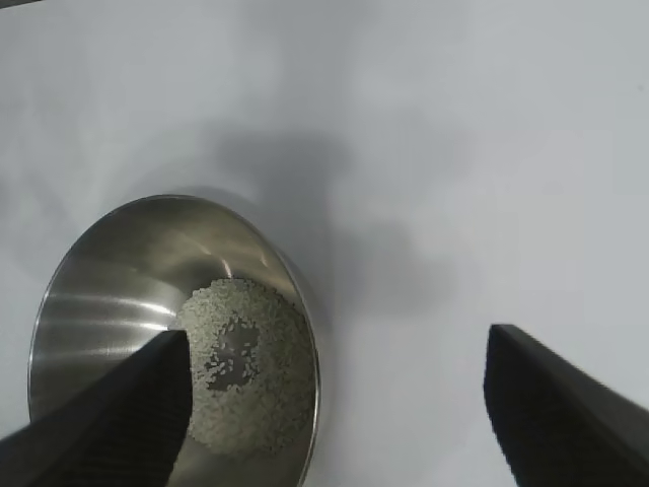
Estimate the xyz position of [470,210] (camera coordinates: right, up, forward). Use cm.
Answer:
(8.8, 1.3, 32.4)

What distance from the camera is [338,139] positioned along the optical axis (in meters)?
0.36

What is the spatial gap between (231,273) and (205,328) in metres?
0.04

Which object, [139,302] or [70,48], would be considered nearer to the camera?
[139,302]

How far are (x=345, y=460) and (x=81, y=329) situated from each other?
0.595 feet

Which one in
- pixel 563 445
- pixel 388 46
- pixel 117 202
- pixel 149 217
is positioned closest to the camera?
pixel 563 445

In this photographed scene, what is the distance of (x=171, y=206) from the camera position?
0.989 feet

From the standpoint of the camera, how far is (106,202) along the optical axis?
426 millimetres

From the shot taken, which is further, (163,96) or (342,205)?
(163,96)

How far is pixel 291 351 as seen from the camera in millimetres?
341

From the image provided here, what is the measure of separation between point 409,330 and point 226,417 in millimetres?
136

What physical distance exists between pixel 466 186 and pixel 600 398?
0.25 m

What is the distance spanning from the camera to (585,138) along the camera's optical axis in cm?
30.9

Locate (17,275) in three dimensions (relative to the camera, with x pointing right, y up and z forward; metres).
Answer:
(-0.263, -0.037, 0.446)

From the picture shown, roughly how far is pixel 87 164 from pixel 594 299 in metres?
0.39

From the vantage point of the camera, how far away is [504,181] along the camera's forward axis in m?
0.32

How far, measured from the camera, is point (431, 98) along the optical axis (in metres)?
0.35

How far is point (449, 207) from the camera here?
1.078ft

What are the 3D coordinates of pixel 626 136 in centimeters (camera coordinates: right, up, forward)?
(17.1, 5.5, 30.1)

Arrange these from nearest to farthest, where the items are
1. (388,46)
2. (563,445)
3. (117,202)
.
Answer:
(563,445) → (388,46) → (117,202)

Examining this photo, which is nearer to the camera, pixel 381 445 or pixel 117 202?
pixel 381 445

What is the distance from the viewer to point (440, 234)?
0.33 m

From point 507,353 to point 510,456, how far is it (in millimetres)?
21
